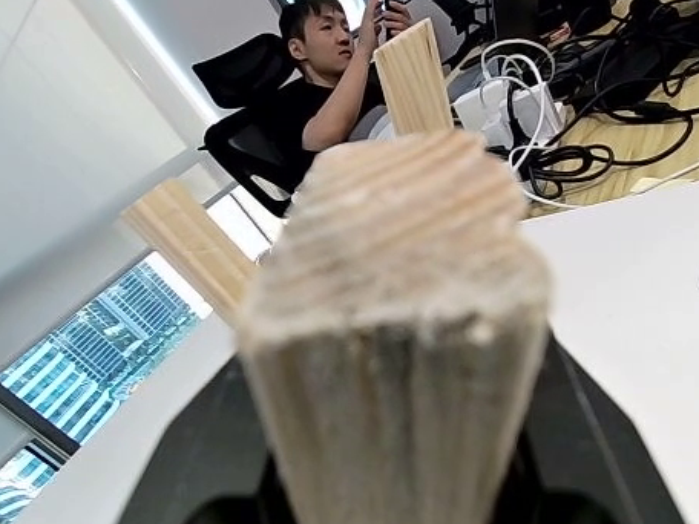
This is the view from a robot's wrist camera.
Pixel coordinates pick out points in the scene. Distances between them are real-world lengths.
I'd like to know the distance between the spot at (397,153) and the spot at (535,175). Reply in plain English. Estimated: 46.4 centimeters.
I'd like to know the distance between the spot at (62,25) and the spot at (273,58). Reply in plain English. Estimated: 75.9 centimeters.
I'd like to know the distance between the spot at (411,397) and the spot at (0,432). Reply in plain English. Estimated: 168.1 centimeters.
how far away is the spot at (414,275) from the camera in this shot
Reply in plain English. 5.4 centimeters from the camera.
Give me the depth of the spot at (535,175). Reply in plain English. Estimated at 48.7 centimeters.
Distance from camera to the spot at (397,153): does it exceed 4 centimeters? Yes
